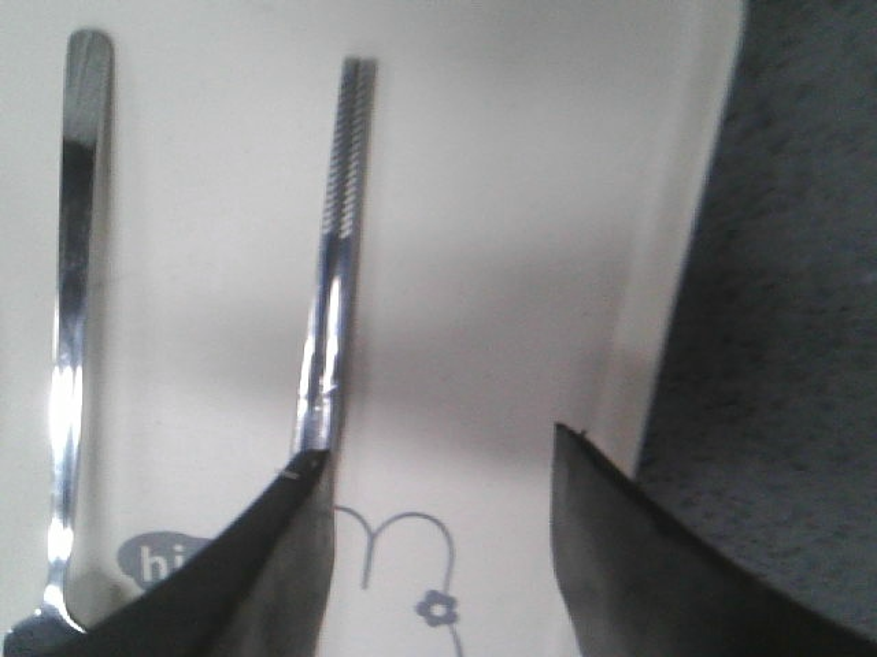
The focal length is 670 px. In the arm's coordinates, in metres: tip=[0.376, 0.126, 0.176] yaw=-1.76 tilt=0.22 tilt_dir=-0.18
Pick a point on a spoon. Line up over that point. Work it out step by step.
Spoon: pixel (50, 626)
Where the gripper would land: (449, 403)
Error right in the picture ≈ -0.100 m
Error up in the picture ≈ -0.049 m
Picture right, in the arm's axes = (cos(yaw), sin(yaw)) = (cos(-1.76), sin(-1.76)) = (-0.188, -0.982)
Picture up, in the arm's axes = (-sin(yaw), cos(yaw)) = (0.982, -0.188)
Move = error right × picture right + error up × picture up = -0.100 × (-0.188, -0.982) + (-0.049) × (0.982, -0.188) = (-0.029, 0.107) m
Goal = tip + move = (0.376, 0.126) + (-0.029, 0.107) = (0.347, 0.233) m
Distance to move = √((-0.029)² + 0.107²) = 0.111 m
Lined up to begin with (within 0.02 m)? 0.111 ≥ 0.02, so no
